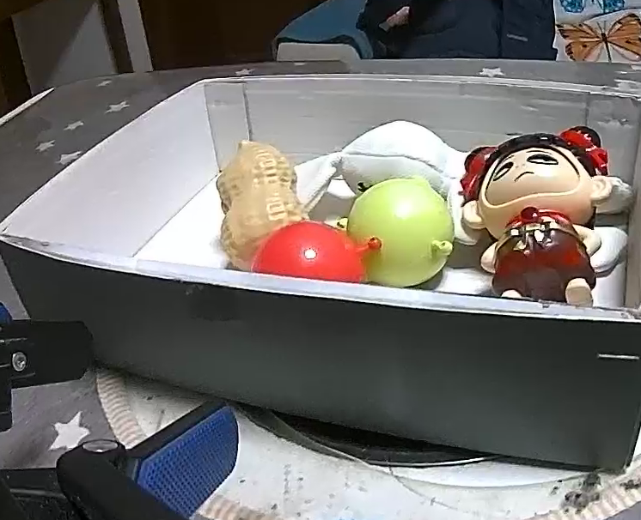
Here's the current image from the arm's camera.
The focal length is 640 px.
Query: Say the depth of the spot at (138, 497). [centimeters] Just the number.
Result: 7.9
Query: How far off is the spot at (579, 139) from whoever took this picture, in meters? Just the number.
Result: 0.277
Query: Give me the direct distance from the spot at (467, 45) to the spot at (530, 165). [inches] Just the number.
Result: 43.4
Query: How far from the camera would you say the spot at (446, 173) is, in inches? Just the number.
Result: 12.6
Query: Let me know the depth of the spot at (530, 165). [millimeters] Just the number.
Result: 263
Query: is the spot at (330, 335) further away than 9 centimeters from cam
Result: Yep.
